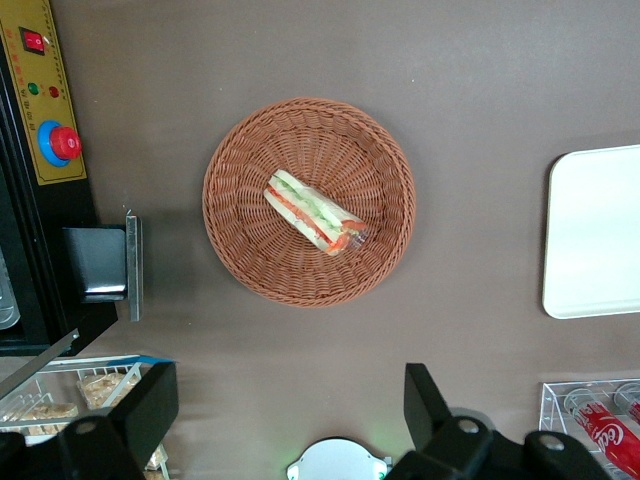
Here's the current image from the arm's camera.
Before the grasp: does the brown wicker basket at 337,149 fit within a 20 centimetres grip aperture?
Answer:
No.
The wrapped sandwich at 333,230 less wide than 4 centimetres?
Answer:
No.
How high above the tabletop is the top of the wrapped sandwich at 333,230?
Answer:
Roughly 13.0 centimetres.
